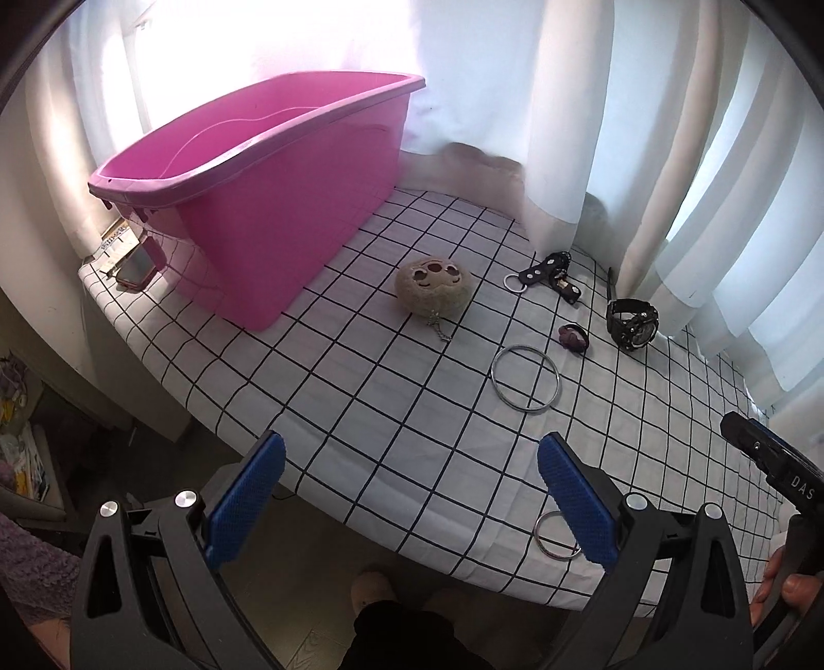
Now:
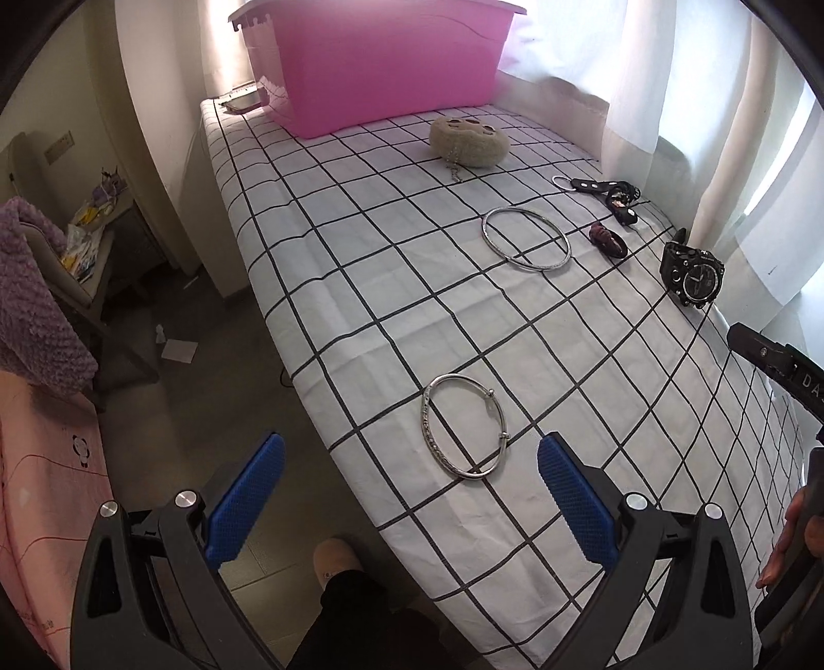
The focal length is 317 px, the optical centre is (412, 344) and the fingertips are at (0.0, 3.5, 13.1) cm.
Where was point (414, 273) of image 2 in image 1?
[480, 464]
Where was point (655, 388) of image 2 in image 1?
[636, 435]
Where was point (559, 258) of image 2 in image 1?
[553, 383]
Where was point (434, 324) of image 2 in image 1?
[518, 495]
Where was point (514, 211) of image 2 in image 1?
[505, 353]
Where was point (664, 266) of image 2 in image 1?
[612, 329]
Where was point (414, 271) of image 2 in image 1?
[479, 463]
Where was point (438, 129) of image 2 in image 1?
[410, 292]
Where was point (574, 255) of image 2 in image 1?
[560, 371]
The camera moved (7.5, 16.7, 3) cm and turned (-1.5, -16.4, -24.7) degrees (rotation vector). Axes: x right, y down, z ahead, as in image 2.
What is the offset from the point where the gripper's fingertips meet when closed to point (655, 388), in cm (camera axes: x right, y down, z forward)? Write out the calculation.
Match in image 1: (636, 435)
Lens distortion: too large to triangulate
Depth ≈ 16.8 cm
Right of the camera ≈ 16.6 cm
Down from the camera ≈ 3.0 cm
Offset = (right, down, depth) - fingertips = (16.6, 3.0, 16.8) - (0.0, 3.5, 13.1) = (16.6, -0.5, 3.7) cm
Between the fingers? no
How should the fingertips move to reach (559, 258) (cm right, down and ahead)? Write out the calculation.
Match in image 1: (553, 383)
Lens distortion: too large to triangulate
Depth ≈ 21.4 cm
Right of the camera ≈ 11.0 cm
Down from the camera ≈ -6.4 cm
Offset = (right, down, depth) - fingertips = (11.0, -6.4, 21.4) - (0.0, 3.5, 13.1) = (11.0, -9.9, 8.3) cm
Between the fingers? no
